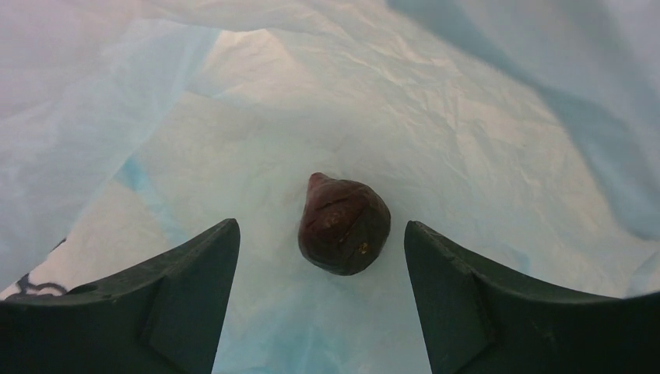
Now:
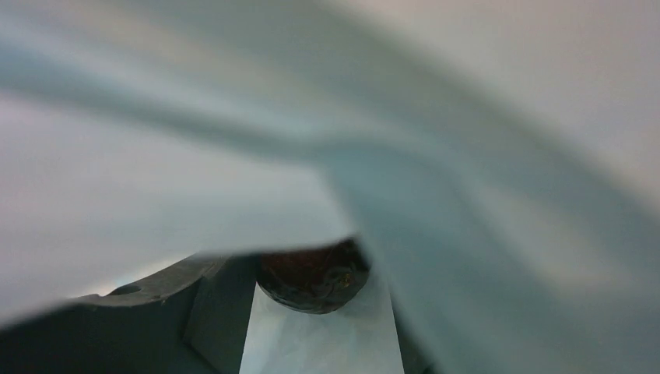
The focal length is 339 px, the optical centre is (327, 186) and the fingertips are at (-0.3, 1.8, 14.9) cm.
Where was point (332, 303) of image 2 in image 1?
[352, 265]
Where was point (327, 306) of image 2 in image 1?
[348, 266]
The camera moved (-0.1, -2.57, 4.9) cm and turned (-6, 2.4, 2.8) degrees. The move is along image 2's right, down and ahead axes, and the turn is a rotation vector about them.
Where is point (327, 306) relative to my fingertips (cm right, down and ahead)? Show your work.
In image 1: (348, 266)
Lens distortion: small
With the camera's turn undone = (348, 266) rotated by (6, -2.4, -2.8) degrees = (336, 228)
Disparity in y = 228 - 306 = -78 px
Pixels from centre = 228 - 186 = 42 px
Depth = (focal length × move down - pixels from centre × move ahead) / disparity = (339 × (-2.57) - 42 × 4.9) / (-78) = (-871.23 - 205.8) / (-78) = -1077.03 / (-78) = 13.8 cm
Right of the camera = (x - centre x) × depth / focal length = (327 - 327) × 13.8 / 339 = 0.0 cm
Down from the camera = (y - centre y) × depth / focal length = (306 - 186) × 13.8 / 339 = 4.9 cm
From the fingertips = (right, down, depth) - fingertips = (0.0, 4.9, 13.8) - (-0.3, 1.8, 14.9) = (0.3, 3.1, -1.1) cm
Between the fingers? maybe
